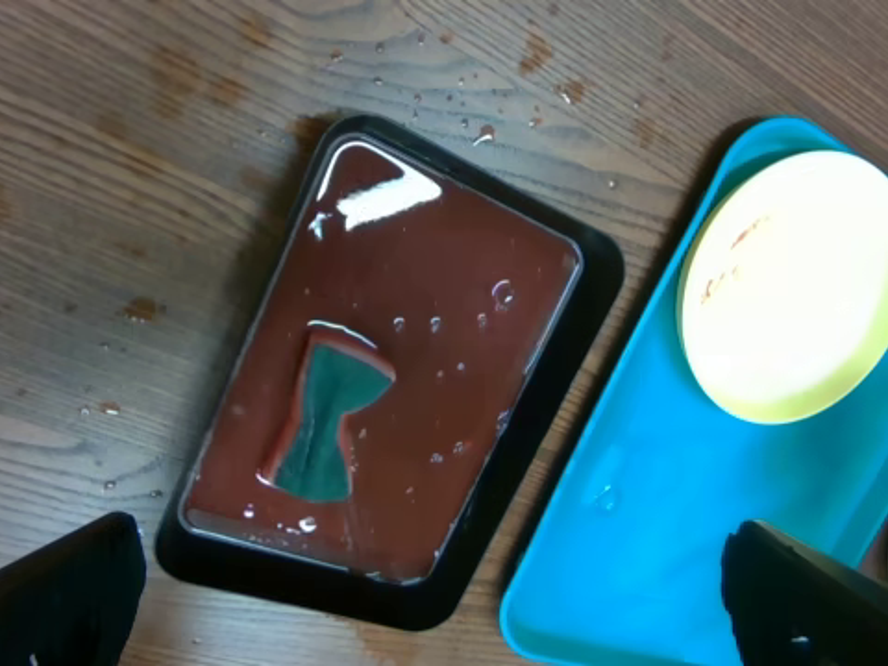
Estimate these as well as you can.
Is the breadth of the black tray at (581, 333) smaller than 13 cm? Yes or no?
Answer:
No
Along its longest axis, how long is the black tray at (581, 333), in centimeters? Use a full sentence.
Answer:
Along its longest axis, the black tray at (581, 333) measures 28.6 cm.
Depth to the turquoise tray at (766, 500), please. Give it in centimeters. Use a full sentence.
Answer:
The distance between the lens and the turquoise tray at (766, 500) is 47.5 cm.
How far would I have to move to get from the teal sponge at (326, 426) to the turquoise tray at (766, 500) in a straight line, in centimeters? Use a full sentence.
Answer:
Measured point to point, the teal sponge and the turquoise tray at (766, 500) are 35.6 cm apart.
